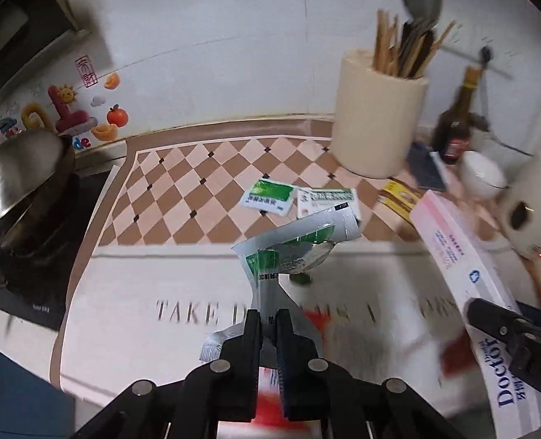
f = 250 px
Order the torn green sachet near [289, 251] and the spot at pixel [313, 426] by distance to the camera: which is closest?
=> The torn green sachet near [289, 251] sits closer.
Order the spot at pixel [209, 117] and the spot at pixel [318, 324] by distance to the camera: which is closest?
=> The spot at pixel [318, 324] sits closer.
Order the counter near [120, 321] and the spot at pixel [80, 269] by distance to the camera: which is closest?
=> The counter near [120, 321] sits closer.
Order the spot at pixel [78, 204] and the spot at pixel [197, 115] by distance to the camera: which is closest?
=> The spot at pixel [78, 204] sits closer.
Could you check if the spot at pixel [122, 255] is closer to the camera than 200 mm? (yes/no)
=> no
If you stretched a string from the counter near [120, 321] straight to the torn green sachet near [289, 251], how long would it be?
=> 295 mm
